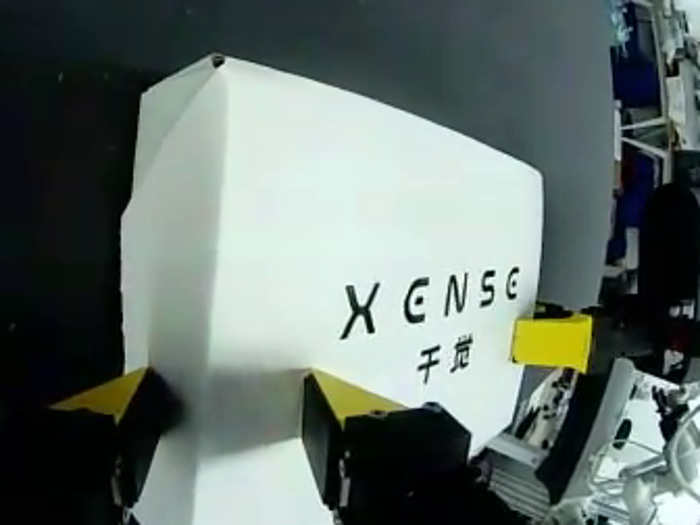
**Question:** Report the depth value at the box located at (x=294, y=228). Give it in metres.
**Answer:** It's about 0.100 m away.

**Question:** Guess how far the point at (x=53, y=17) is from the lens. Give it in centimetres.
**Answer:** Roughly 8.3 cm.

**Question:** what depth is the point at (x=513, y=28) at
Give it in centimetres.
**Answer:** Somewhere near 27.0 cm.

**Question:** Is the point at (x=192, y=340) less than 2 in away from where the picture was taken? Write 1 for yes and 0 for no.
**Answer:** 0

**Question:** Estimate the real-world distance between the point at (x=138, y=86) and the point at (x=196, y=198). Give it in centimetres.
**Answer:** Approximately 4.7 cm.

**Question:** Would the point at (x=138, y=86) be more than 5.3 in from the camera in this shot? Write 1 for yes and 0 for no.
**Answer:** 0

